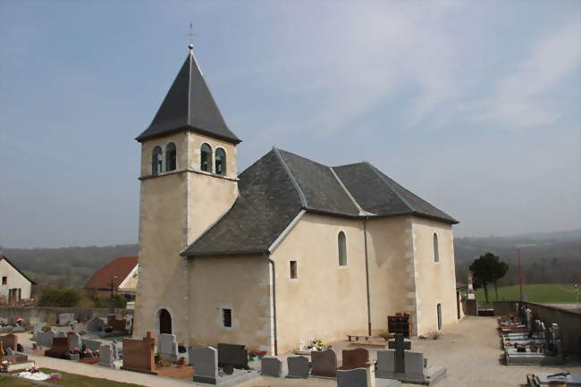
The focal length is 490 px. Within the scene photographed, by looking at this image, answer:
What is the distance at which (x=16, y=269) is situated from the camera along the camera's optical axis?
155 feet

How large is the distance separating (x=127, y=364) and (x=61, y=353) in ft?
13.4

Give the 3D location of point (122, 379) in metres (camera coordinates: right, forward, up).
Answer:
(-5.25, 15.19, -5.79)

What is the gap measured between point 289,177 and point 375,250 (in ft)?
20.1

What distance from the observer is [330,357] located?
15.5m

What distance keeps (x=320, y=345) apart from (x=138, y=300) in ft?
29.5

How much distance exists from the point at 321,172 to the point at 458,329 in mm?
11470

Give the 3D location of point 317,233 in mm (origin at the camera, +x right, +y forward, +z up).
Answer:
(1258, 22500, -1856)

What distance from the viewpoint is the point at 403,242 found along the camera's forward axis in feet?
81.0

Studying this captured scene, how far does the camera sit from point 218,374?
15320 millimetres

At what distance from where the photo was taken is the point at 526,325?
83.8 ft

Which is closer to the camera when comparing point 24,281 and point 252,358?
point 252,358

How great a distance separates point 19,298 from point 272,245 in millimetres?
38184

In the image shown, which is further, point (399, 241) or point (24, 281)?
point (24, 281)

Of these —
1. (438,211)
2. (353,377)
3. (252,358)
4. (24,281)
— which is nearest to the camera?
(353,377)

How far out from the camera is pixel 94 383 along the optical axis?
14289mm

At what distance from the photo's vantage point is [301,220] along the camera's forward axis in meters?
21.4

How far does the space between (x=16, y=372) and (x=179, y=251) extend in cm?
768

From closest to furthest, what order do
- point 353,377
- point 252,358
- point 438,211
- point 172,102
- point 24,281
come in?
point 353,377, point 252,358, point 172,102, point 438,211, point 24,281

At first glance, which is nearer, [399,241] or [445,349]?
[445,349]

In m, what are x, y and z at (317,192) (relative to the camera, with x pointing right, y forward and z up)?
(1.37, 24.42, 0.04)

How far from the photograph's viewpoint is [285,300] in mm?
19906

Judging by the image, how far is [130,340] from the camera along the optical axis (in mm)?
17328
